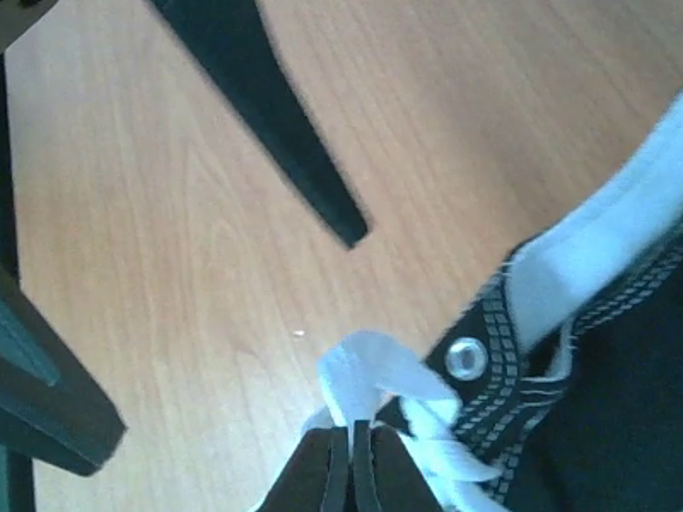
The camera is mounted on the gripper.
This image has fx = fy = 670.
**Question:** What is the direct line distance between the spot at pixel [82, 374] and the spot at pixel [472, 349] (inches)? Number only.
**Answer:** 3.3

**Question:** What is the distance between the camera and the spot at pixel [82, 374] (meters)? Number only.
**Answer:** 0.129

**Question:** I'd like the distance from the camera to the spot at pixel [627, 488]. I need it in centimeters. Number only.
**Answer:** 15.8

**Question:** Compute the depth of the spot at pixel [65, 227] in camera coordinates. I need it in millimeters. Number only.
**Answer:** 352

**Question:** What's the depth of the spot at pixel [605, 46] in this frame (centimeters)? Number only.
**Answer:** 22.3

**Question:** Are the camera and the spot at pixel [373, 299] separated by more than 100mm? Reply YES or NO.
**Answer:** YES.

